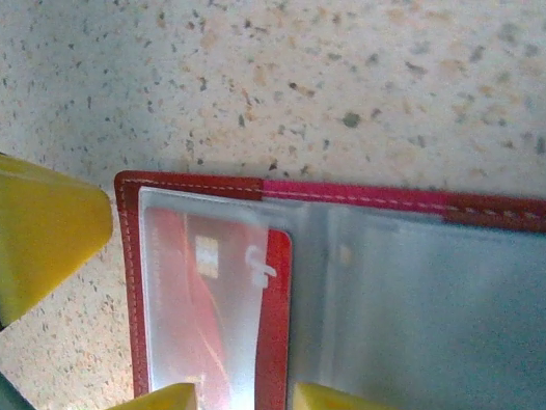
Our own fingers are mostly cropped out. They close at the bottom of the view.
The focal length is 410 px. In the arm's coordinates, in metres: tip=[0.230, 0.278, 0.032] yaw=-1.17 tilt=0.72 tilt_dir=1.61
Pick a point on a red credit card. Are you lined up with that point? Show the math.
Red credit card: pixel (216, 301)
Where the gripper would land if lowered vertically: (291, 371)
Error right in the image ~ -0.026 m
Error up in the image ~ 0.014 m
Image right, in the arm's axes = (cos(yaw), sin(yaw)) = (cos(-1.17), sin(-1.17)) = (0.390, -0.921)
Image up, in the arm's axes = (-sin(yaw), cos(yaw)) = (0.921, 0.390)
Move = error right * image right + error up * image up = -0.026 * (0.390, -0.921) + 0.014 * (0.921, 0.390) = (0.003, 0.029) m
New position = tip + move = (0.230, 0.278) + (0.003, 0.029) = (0.233, 0.307) m
Length of the move = sqrt(0.003**2 + 0.029**2) = 0.029 m
Lined up (within 0.02 m)? 0.029 >= 0.02, so no
